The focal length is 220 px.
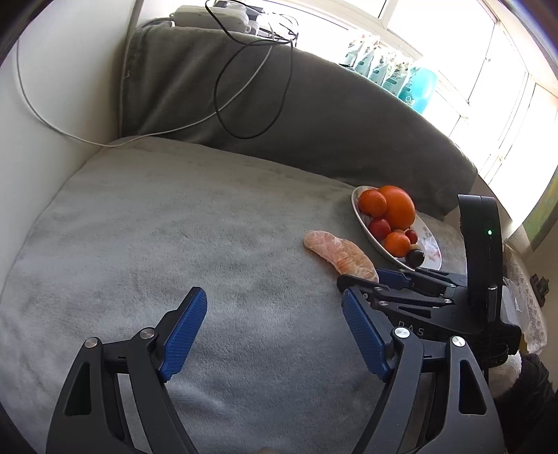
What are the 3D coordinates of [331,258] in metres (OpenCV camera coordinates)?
(0.057, 0.026, 0.213)

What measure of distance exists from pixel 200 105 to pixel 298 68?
0.160 metres

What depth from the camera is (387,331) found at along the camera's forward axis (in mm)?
70

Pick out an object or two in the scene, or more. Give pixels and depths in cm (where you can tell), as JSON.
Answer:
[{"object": "plate", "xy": [431, 244], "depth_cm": 28.7}, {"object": "black cable", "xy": [244, 87]}, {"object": "white wall", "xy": [52, 87]}, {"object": "segment", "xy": [340, 257], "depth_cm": 21.1}, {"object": "grey blanket", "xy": [174, 227], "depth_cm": 19.0}]

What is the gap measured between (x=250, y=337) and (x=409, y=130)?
16.72 inches

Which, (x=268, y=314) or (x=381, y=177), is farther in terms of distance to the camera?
(x=381, y=177)

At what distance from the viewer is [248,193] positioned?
10.29 inches

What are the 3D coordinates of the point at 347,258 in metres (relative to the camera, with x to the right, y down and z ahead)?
(0.074, 0.026, 0.210)

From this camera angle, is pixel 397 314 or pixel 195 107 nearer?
pixel 397 314

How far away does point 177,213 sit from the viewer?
0.203 m

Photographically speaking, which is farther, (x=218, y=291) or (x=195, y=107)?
(x=195, y=107)

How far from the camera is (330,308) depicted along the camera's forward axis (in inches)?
7.22

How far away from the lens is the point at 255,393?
0.114 metres

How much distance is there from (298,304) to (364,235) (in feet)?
0.509

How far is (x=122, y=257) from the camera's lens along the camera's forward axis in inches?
5.84

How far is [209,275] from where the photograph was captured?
0.170 metres

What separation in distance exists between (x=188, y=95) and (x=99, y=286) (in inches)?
11.28

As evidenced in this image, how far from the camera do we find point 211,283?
0.544 ft
